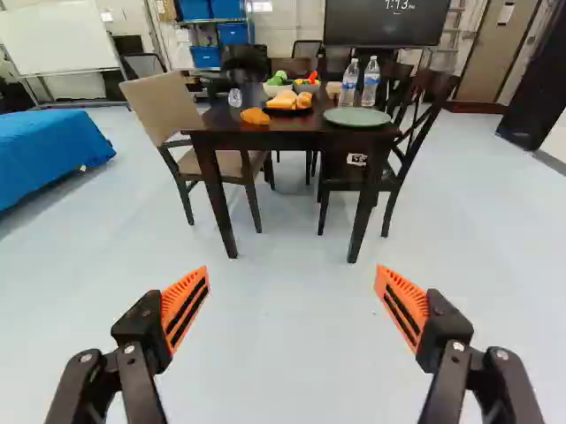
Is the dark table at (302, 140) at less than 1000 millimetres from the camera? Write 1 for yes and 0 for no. 1
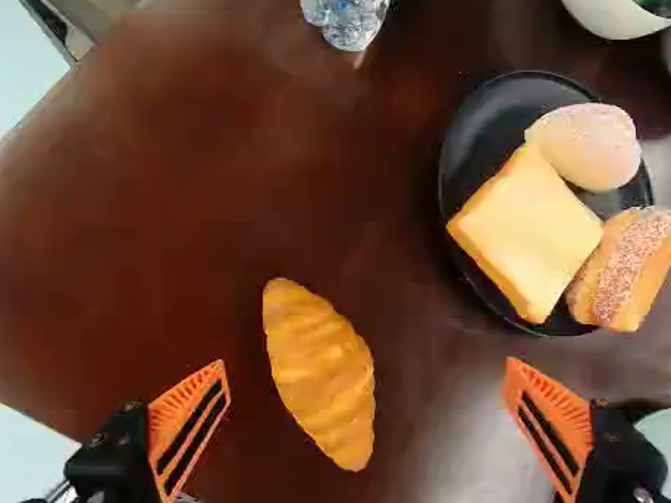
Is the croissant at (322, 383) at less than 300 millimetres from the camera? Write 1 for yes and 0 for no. 1
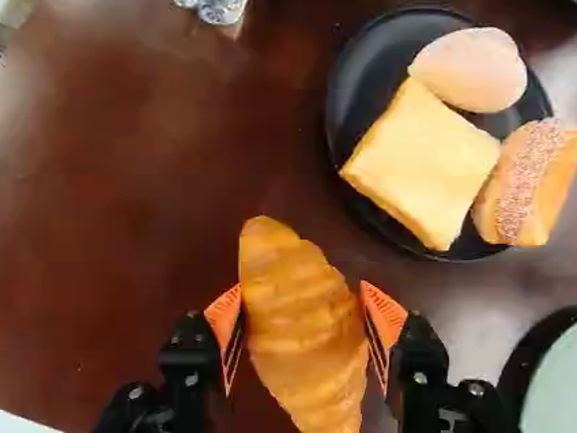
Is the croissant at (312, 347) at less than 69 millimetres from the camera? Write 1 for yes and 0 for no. 0
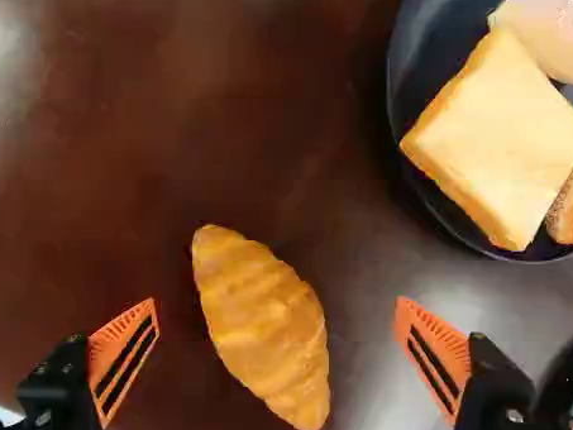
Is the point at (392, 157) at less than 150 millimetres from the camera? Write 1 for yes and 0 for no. 0
